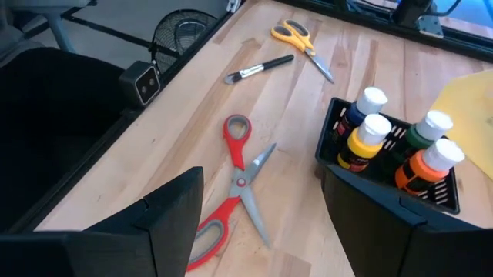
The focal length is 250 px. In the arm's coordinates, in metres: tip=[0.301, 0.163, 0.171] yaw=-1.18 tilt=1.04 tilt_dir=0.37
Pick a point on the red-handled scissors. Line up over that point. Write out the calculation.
Red-handled scissors: pixel (235, 185)
Spot straight below the gripper: (247, 270)
Gap right in the picture ≈ -0.015 m
Gap up in the picture ≈ 0.090 m
Picture right, in the arm's axes = (cos(yaw), sin(yaw)) = (cos(-1.18), sin(-1.18)) = (0.381, -0.925)
Picture up, in the arm's axes = (-sin(yaw), cos(yaw)) = (0.925, 0.381)
Move = gap right · picture right + gap up · picture up = -0.015 · (0.381, -0.925) + 0.090 · (0.925, 0.381) = (0.078, 0.048) m
Target = tip + move = (0.301, 0.163) + (0.078, 0.048) = (0.379, 0.211) m
Distance to move = √(0.078² + 0.048²) = 0.092 m
Lined up before the move (within 0.02 m)? 0.092 ≥ 0.02, so no
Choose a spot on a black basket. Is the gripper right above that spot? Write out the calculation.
Black basket: pixel (385, 166)
Spot straight below the gripper: (247, 270)
Gap right in the picture ≈ 0.178 m
Gap up in the picture ≈ 0.120 m
Picture right, in the arm's axes = (cos(yaw), sin(yaw)) = (cos(-1.18), sin(-1.18)) = (0.381, -0.925)
Picture up, in the arm's axes = (-sin(yaw), cos(yaw)) = (0.925, 0.381)
Move = gap right · picture right + gap up · picture up = 0.178 · (0.381, -0.925) + 0.120 · (0.925, 0.381) = (0.179, -0.119) m
Target = tip + move = (0.301, 0.163) + (0.179, -0.119) = (0.480, 0.044) m
Distance to move = √(0.179² + (-0.119)²) = 0.215 m
Lined up (within 0.02 m)? 0.215 ≥ 0.02, so no
